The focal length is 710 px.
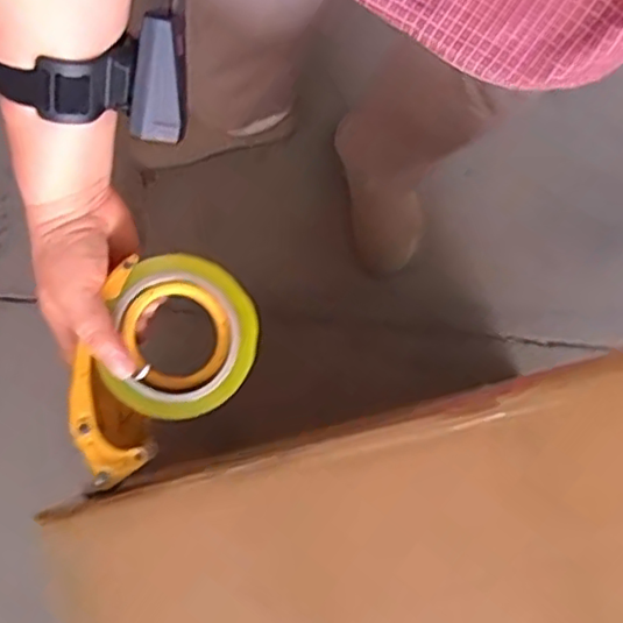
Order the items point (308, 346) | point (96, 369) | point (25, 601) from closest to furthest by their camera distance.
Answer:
1. point (96, 369)
2. point (25, 601)
3. point (308, 346)

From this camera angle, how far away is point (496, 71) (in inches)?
23.93

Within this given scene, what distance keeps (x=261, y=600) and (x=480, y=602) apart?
0.140m

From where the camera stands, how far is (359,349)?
1.089 meters

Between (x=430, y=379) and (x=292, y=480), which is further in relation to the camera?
(x=430, y=379)

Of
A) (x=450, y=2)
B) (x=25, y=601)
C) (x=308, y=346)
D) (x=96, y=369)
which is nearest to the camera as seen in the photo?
(x=96, y=369)

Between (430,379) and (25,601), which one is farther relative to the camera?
(430,379)

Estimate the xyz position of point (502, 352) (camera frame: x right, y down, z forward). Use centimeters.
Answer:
(27.7, 6.2, 108.8)

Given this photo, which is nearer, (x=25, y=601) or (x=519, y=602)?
(x=519, y=602)

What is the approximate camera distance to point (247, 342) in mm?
468

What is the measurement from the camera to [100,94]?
0.399 m

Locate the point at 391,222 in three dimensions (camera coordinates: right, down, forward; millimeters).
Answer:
(114, -127, 1068)

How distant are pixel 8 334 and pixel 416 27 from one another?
2.140ft

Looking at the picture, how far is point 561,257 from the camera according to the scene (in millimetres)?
1246

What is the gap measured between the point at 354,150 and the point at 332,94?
4.21 inches

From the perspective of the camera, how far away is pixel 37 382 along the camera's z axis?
3.102 ft

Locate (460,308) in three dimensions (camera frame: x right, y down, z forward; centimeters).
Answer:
(22.2, -0.3, 111.9)

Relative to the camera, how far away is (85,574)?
0.405m

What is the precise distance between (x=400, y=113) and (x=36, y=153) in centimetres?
56.1

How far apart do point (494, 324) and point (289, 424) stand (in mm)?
343

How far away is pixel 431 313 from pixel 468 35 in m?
0.560

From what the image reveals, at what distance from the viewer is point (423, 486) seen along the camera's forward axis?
0.478 metres

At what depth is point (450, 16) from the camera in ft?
1.974
